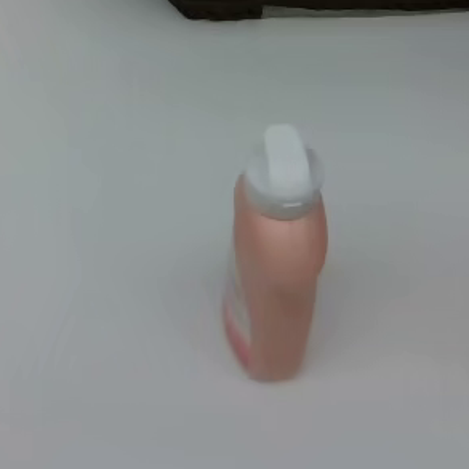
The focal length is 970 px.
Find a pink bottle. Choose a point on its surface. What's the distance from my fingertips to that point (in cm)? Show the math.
Where the fingertips would meet: pixel (219, 391), depth ≈ 12.4 cm
Pink bottle: pixel (277, 260), depth ≈ 34.1 cm
Ahead = object depth - fingertip depth = 34.1 - 12.4 = 21.7 cm
Right of the fingertips ≈ 2.7 cm
Down from the fingertips ≈ 0.7 cm
Total distance = √(ahead² + right² + down²) = √(21.7² + 2.7² + 0.7²) = 21.9 cm
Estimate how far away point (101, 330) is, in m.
0.41
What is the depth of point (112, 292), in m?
0.43
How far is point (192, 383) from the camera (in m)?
0.40
